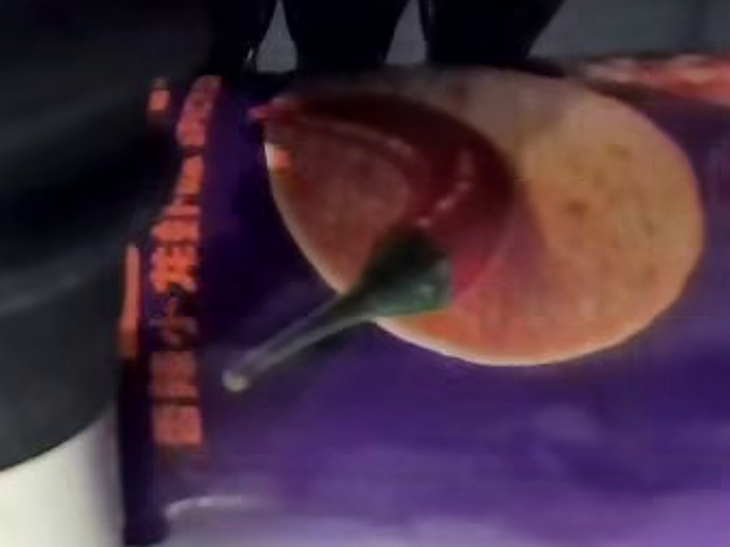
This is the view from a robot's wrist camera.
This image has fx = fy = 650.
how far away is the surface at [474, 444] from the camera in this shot Looks like 7.7 centimeters.
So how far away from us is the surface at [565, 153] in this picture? Close to 8.5 centimeters.
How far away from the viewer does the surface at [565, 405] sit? Roughly 7.8 centimeters from the viewpoint.
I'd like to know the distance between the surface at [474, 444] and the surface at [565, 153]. They're about 3.6 centimeters apart.
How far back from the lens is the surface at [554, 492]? The depth is 7.9 centimeters.
